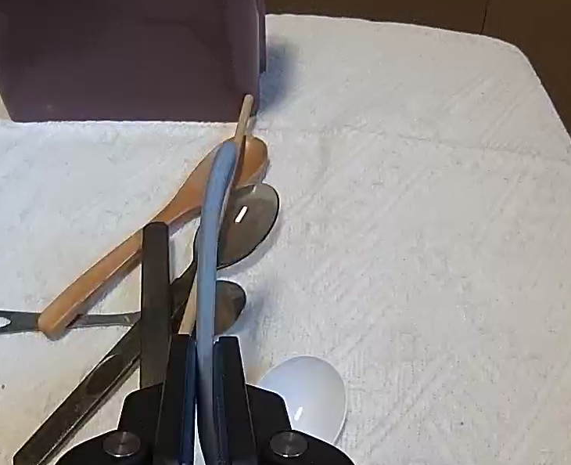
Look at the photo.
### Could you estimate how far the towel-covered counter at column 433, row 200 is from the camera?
Around 245 mm

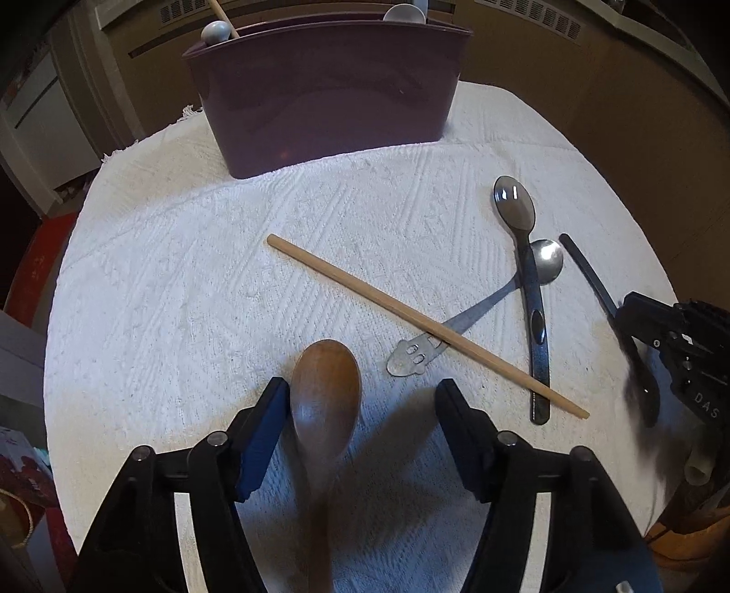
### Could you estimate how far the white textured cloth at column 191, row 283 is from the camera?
Around 140 mm

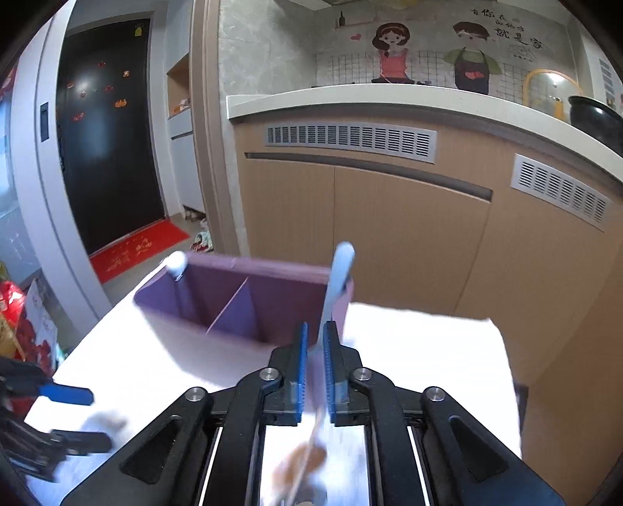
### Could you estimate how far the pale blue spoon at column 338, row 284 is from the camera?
Around 183 mm

